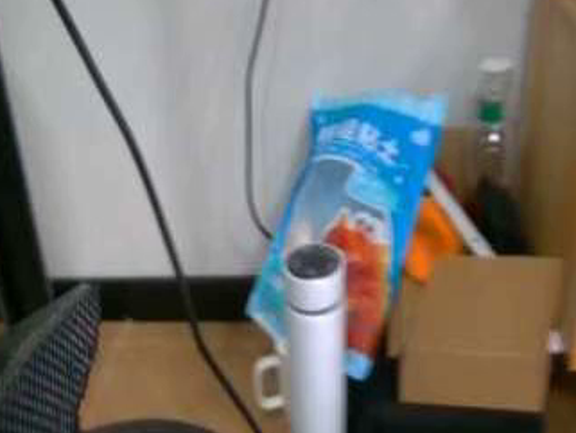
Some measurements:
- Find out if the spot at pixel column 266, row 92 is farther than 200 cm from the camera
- No.
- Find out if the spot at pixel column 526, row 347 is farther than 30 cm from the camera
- Yes.
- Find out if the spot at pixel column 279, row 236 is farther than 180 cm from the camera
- No.
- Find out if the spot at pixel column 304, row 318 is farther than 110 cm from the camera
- No.
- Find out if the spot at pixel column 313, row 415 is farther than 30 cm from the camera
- Yes.
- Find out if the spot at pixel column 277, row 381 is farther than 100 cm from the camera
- No.
